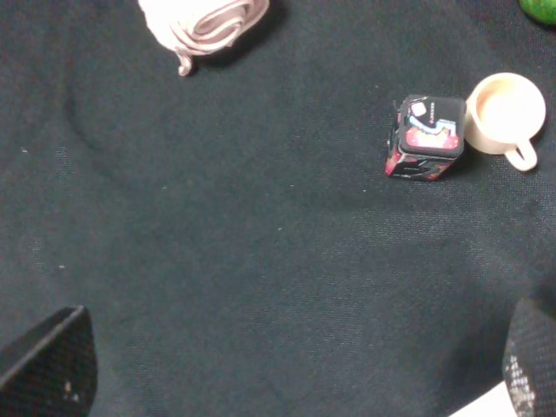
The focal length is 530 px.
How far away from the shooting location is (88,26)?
0.469m

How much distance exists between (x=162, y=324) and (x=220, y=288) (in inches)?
2.08

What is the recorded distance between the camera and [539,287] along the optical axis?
15.90 inches

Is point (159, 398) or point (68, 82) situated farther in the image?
point (68, 82)

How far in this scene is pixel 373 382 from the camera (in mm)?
398

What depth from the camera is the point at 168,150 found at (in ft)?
1.455

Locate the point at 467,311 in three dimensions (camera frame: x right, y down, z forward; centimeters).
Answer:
(14.4, 8.0, 40.4)

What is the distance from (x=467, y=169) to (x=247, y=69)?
0.200 m

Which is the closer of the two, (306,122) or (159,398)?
(159,398)

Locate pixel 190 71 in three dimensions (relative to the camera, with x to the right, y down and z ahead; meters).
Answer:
(-0.074, -0.115, 0.455)

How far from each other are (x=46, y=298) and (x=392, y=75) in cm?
33.5

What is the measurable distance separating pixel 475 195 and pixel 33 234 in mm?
358

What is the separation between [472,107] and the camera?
0.403 meters

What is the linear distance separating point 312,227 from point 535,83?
0.709 ft

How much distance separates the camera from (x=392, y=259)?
41.5cm

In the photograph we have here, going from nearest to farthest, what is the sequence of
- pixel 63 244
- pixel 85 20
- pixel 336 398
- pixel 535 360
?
pixel 535 360 → pixel 336 398 → pixel 63 244 → pixel 85 20

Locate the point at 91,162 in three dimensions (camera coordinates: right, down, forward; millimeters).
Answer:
(-156, -36, 446)

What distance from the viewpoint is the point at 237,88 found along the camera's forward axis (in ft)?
1.477

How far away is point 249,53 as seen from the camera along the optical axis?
455mm

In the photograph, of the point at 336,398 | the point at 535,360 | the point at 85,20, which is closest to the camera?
the point at 535,360

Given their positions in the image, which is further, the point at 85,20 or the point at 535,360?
the point at 85,20

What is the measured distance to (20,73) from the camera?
46.5 centimetres

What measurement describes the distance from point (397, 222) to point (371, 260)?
0.036 meters
